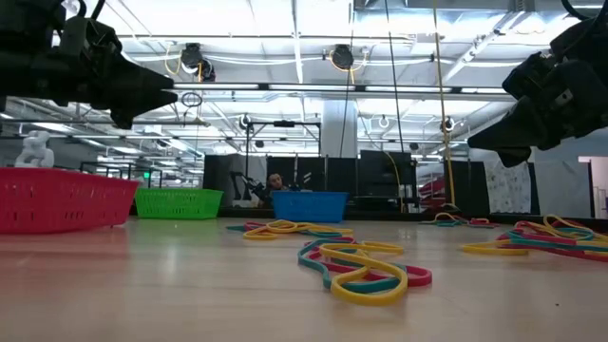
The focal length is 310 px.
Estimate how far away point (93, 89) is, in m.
0.404
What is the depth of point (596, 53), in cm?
37.2
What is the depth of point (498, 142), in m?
0.381
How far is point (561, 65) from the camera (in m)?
0.313
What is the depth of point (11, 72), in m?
0.363
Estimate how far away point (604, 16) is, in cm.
36.9
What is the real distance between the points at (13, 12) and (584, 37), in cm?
68.8
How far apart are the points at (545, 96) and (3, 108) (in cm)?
67.3
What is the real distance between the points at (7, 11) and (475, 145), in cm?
59.0
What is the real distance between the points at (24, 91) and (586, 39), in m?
0.688
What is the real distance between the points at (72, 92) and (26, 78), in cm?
4.8
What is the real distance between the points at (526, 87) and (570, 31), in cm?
8.1
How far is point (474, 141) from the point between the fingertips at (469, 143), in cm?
0.7
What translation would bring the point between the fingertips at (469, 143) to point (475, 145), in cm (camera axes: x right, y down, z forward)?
0.3, 0.3, -0.7
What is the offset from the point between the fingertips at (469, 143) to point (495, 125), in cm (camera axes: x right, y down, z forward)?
2.5, -2.1, -1.3
